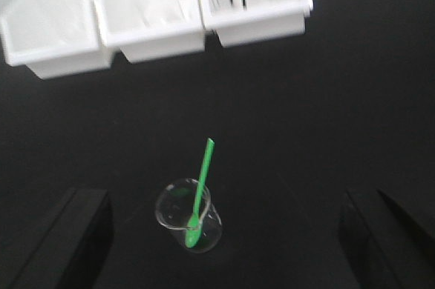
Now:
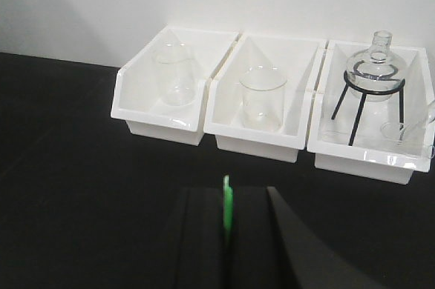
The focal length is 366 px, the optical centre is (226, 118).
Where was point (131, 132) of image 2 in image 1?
[40, 78]
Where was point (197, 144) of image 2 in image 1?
[108, 66]
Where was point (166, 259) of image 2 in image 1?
on the gripper
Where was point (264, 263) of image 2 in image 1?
on the gripper
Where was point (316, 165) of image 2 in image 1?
[223, 45]
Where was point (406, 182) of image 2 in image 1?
[303, 31]
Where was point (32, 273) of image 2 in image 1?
out of view
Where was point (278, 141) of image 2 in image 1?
[177, 29]
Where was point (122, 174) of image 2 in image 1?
[42, 115]
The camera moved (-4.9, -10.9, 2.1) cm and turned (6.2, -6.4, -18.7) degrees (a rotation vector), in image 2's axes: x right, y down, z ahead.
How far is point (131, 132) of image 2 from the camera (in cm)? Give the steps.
Same point in image 1: (40, 78)
Lens distortion: small
Without the rotation = (40, 78) rotated by (-6.2, 6.4, 18.7) degrees = (105, 70)
Parallax in y = 70 − 132 = -62 px
Pixels from centre = 70 − 118 = -48 px
Depth = (focal length × move down − pixels from centre × move ahead) / parallax = (366 × (-10.9) − (-48) × 2.1) / (-62) = (-3989.4 − (-100.8)) / (-62) = -3888.6 / (-62) = 62.7 cm
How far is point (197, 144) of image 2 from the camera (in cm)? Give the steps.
Same point in image 1: (108, 66)
Lens distortion: small
Without the rotation = (108, 66) rotated by (-6.2, 6.4, 18.7) degrees = (168, 79)
Parallax in y = 79 − 144 = -65 px
Pixels from centre = 79 − 118 = -39 px
Depth = (focal length × move down − pixels from centre × move ahead) / parallax = (366 × (-10.9) − (-39) × 2.1) / (-65) = (-3989.4 − (-81.9)) / (-65) = -3907.5 / (-65) = 60.1 cm
